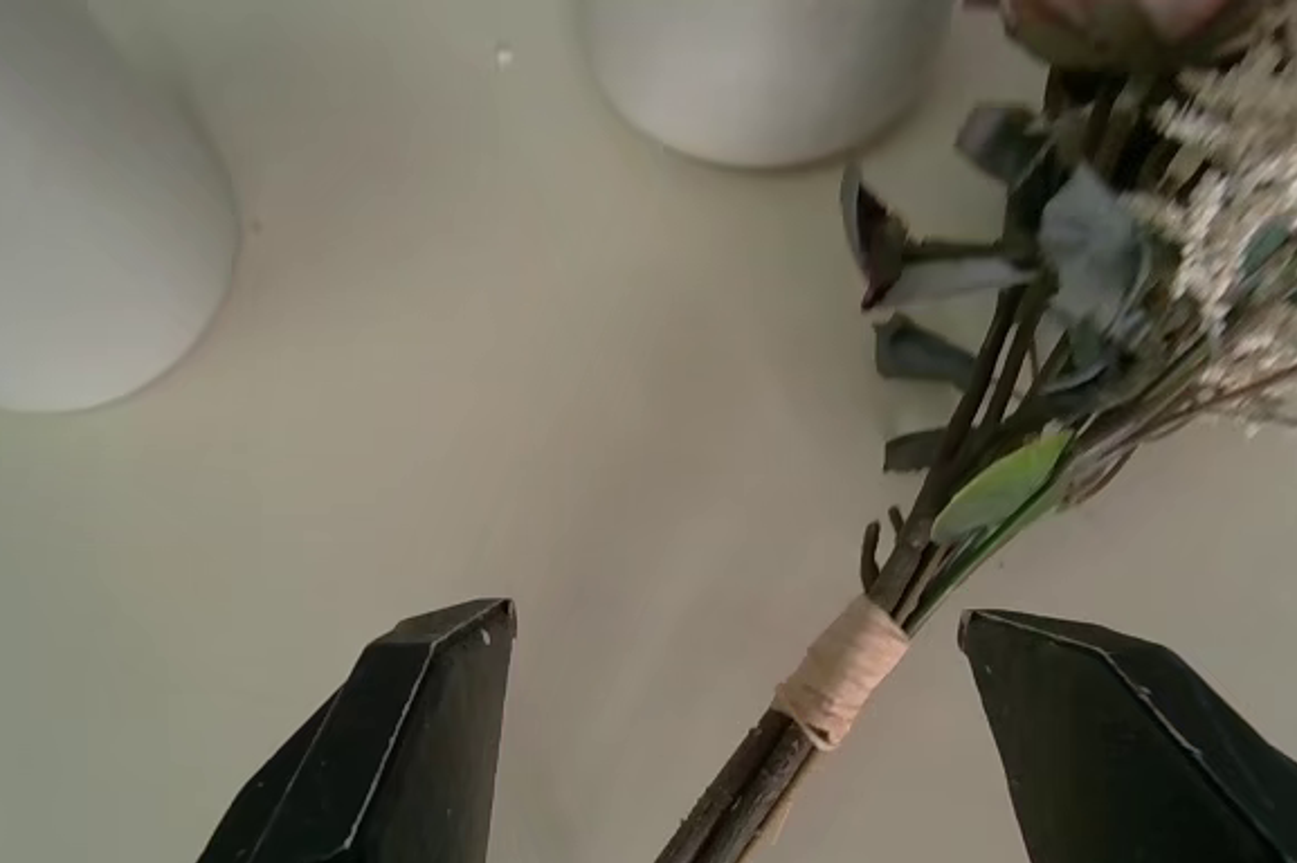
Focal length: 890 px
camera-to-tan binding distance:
6 inches.
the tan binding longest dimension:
1 inch.
